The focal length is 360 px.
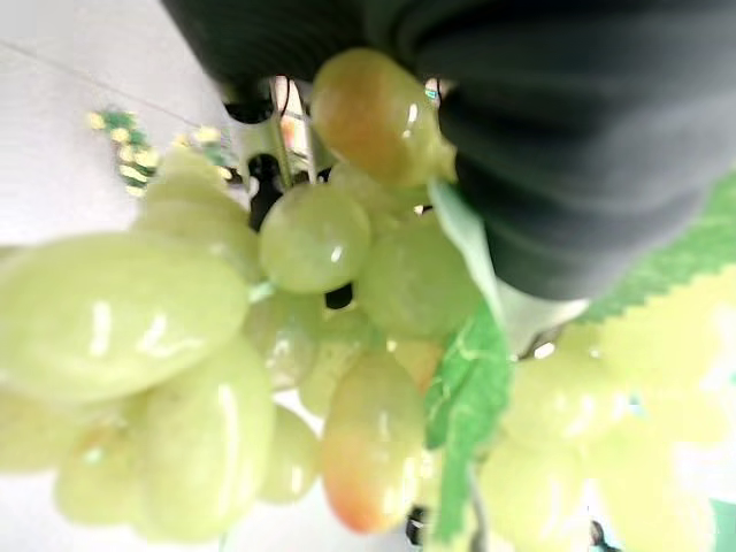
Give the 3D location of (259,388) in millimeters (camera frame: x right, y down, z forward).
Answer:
(-27, 21, 82)

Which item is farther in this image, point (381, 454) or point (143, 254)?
point (381, 454)

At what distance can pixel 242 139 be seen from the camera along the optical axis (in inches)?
4.65

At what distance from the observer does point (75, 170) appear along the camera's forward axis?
532mm

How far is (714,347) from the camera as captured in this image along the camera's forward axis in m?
0.09

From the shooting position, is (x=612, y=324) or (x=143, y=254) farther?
(x=612, y=324)

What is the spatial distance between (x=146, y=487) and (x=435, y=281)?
0.253 feet

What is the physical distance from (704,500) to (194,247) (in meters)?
0.15

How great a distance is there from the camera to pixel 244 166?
124 mm

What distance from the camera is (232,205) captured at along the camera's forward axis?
0.11m

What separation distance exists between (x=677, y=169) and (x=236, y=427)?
90 mm

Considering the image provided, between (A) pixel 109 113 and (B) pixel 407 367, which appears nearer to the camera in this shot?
(B) pixel 407 367

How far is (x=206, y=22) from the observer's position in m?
0.08

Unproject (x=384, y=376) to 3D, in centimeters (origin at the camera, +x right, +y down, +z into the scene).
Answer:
(0.2, 2.2, 9.9)

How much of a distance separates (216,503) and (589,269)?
0.287ft

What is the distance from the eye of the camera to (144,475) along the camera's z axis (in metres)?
0.07

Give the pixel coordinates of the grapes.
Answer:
(174, 345)

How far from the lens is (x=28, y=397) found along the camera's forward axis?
0.211 ft
